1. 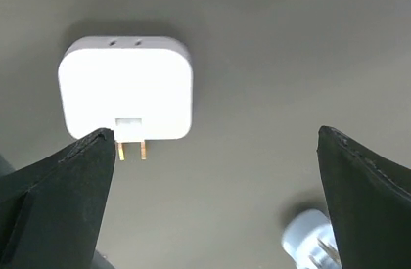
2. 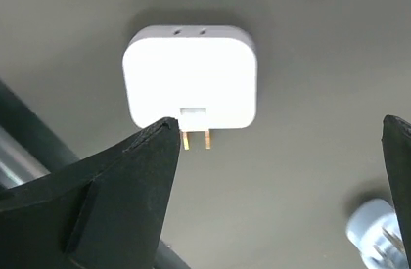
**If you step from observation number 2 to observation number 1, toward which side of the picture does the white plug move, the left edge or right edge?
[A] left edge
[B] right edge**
[A]

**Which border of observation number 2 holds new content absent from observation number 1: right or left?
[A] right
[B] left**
[B]

